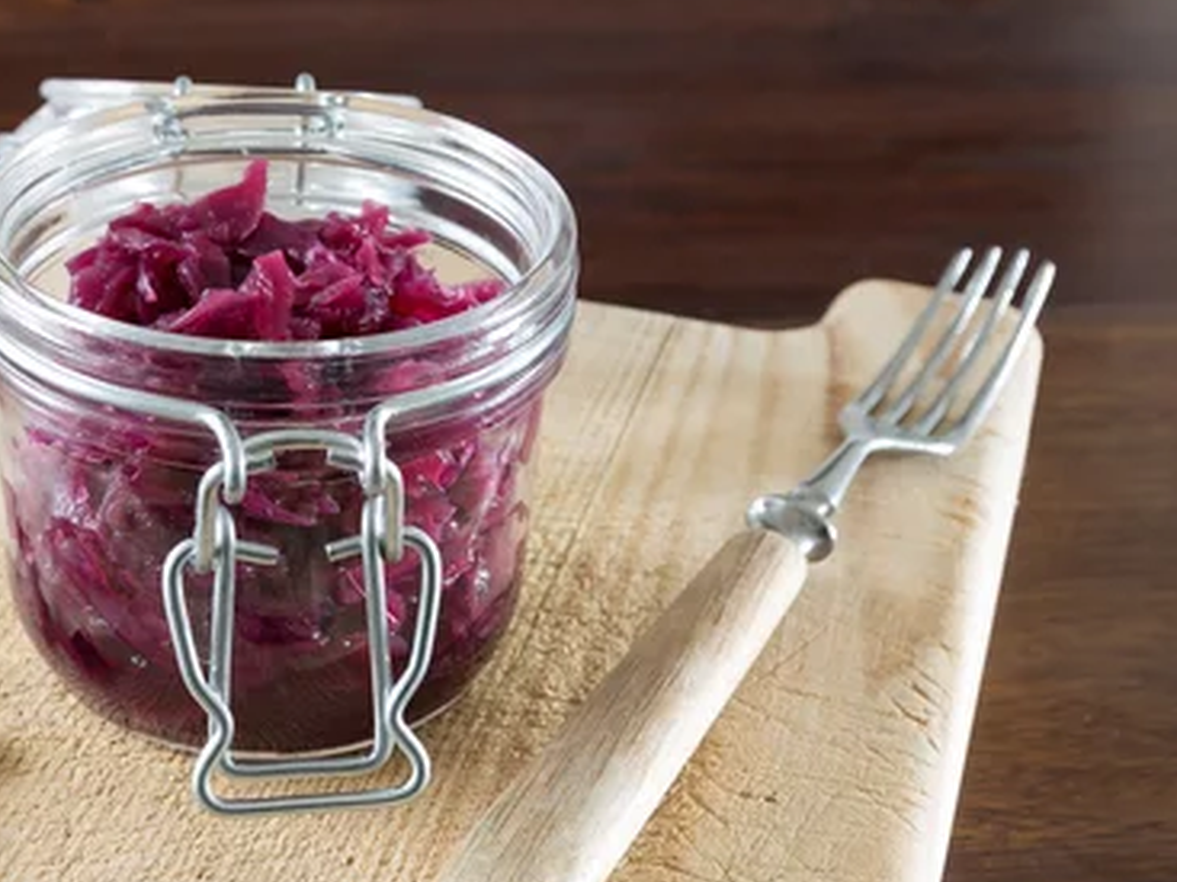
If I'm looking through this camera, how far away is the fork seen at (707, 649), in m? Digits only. 0.575
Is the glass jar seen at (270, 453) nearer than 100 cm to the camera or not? yes
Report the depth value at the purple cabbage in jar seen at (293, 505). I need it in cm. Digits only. 54.6
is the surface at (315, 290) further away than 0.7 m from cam no
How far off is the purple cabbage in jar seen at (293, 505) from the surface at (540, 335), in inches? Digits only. 1.9
